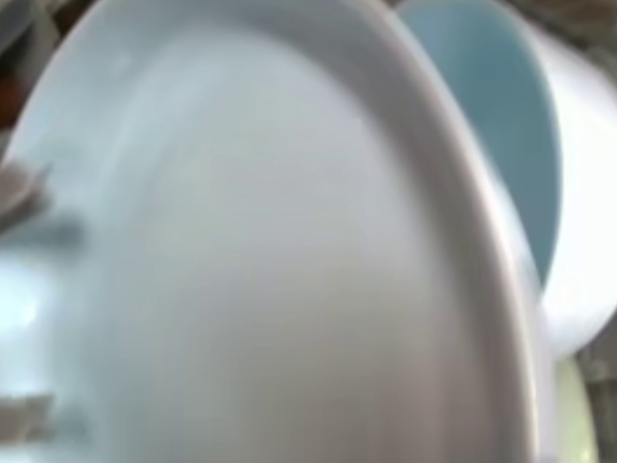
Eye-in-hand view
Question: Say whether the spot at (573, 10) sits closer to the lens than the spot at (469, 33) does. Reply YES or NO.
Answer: NO

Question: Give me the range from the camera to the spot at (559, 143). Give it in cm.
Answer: 17.2

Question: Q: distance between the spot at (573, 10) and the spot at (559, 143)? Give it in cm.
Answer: 31.1

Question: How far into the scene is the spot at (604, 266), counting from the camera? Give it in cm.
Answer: 18.8

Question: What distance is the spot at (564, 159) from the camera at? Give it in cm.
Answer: 17.2

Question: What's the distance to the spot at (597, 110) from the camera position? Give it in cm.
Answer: 18.7

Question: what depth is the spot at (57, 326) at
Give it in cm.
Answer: 21.1

